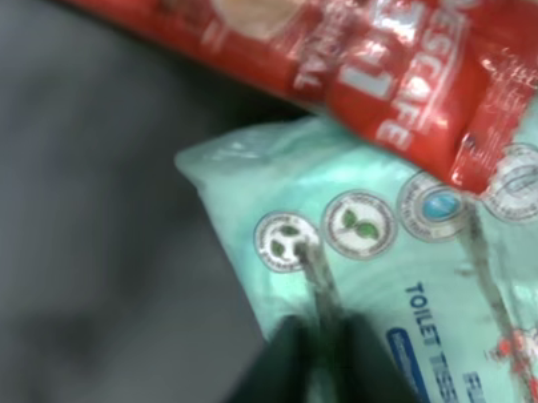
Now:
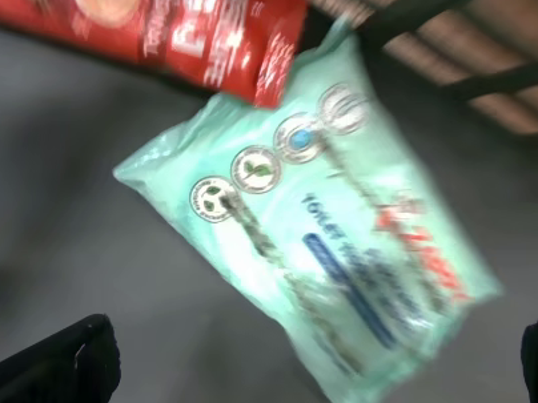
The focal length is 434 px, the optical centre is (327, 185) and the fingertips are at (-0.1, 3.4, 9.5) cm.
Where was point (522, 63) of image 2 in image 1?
out of view
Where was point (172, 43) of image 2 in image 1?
[341, 74]
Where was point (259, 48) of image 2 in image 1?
[470, 102]
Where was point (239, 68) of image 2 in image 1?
[434, 126]
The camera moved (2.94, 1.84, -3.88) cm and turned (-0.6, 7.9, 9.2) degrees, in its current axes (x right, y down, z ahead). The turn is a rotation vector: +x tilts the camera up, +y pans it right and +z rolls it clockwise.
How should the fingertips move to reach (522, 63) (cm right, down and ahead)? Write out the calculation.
In image 1: out of view, so can't triangulate
Depth: about 10.7 cm
Right of the camera = (x - centre x) * depth / focal length = (522 - 327) * 10.7 / 434 = 4.8 cm
Down from the camera = (y - centre y) * depth / focal length = (63 - 185) * 10.7 / 434 = -3.0 cm
Offset = (right, down, depth) - fingertips = (4.8, -3.0, 10.7) - (-0.1, 3.4, 9.5) = (4.9, -6.4, 1.2) cm
Would the fingertips close on that exact spot? no
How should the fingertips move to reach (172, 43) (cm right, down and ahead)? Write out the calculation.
In image 1: (341, 74)
Lens distortion: small
With the camera's turn undone = (341, 74) rotated by (0.6, -7.9, -9.2) degrees = (263, 72)
Parallax in x = 263 - 172 = 91 px
Pixels from centre = 263 - 327 = -64 px
Depth = (focal length * move right - pixels from centre * move ahead) / parallax = (434 * 2.94 - (-64) * (-3.88)) / 91 = (1275.96 - 248.32) / 91 = 1027.64 / 91 = 11.3 cm
Right of the camera = (x - centre x) * depth / focal length = (172 - 327) * 11.3 / 434 = -4.0 cm
Down from the camera = (y - centre y) * depth / focal length = (43 - 185) * 11.3 / 434 = -3.7 cm
Offset = (right, down, depth) - fingertips = (-4.0, -3.7, 11.3) - (-0.1, 3.4, 9.5) = (-3.9, -7.1, 1.8) cm
Would the fingertips close on that exact spot? no
